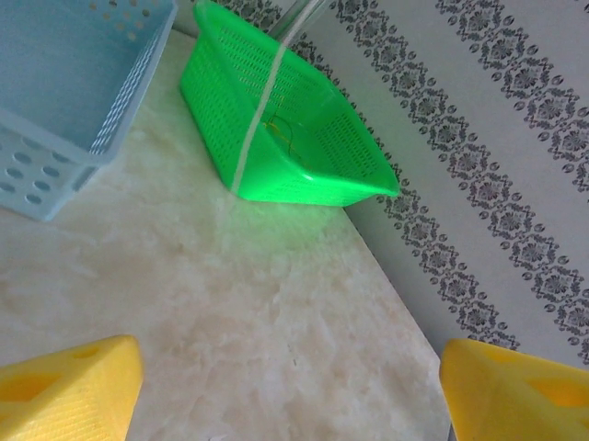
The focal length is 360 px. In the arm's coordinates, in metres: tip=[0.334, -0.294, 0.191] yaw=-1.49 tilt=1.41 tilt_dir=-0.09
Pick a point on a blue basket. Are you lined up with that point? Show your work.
Blue basket: at (78, 60)
Going straight down, the gripper lands: below the picture
Gap right in the picture ≈ -0.138 m
Gap up in the picture ≈ 0.316 m
Picture right, in the arm's axes = (cos(yaw), sin(yaw)) = (cos(-1.49), sin(-1.49)) = (0.081, -0.997)
Picture up, in the arm's axes = (-sin(yaw), cos(yaw)) = (0.997, 0.081)
Move = gap right × picture right + gap up × picture up = -0.138 × (0.081, -0.997) + 0.316 × (0.997, 0.081) = (0.304, 0.163) m
New position = tip + move = (0.334, -0.294) + (0.304, 0.163) = (0.638, -0.131) m
Length of the move = √(0.304² + 0.163²) = 0.345 m
Lined up (within 0.02 m)? 0.345 ≥ 0.02, so no
